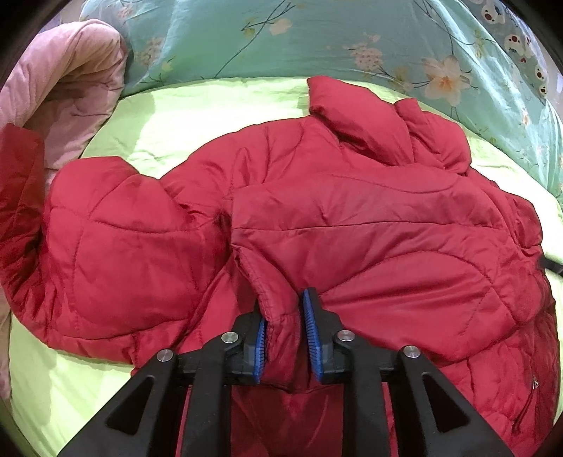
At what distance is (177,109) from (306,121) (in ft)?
0.645

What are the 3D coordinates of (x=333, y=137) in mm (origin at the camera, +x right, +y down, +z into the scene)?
(51, -97, 205)

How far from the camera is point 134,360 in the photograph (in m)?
0.089

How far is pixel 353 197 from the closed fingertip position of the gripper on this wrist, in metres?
0.073

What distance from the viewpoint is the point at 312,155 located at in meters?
0.178

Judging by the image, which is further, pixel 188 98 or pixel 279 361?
pixel 188 98

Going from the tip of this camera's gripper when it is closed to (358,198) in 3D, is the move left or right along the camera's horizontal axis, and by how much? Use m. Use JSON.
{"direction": "right", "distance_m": 0.049}

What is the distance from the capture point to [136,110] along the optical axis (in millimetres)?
251

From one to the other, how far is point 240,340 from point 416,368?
6.4cm

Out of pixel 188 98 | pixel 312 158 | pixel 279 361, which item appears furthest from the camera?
pixel 188 98

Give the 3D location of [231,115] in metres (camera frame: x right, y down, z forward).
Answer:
(-0.069, -0.155, 0.251)

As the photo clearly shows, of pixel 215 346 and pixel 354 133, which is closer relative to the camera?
pixel 215 346

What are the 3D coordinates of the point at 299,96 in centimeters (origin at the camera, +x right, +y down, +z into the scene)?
(2.4, -20.3, 27.8)

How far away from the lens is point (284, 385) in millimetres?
93

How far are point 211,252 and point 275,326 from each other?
2.35 inches

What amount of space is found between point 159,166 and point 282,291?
20.8 centimetres

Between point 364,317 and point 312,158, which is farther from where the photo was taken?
point 312,158

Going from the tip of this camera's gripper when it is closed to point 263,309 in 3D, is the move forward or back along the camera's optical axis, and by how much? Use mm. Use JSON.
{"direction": "back", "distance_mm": 41}

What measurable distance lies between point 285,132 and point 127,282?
177 mm

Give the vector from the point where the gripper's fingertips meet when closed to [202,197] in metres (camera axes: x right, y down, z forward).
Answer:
(-0.053, -0.058, 0.004)

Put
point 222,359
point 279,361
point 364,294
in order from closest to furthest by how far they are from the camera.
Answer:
point 222,359 → point 279,361 → point 364,294

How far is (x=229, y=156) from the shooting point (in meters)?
0.158

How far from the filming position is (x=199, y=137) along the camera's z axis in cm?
23.2

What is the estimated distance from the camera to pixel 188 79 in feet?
0.953

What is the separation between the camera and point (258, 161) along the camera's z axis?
16.2 cm

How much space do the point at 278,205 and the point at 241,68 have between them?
0.334 metres

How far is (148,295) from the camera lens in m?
0.097
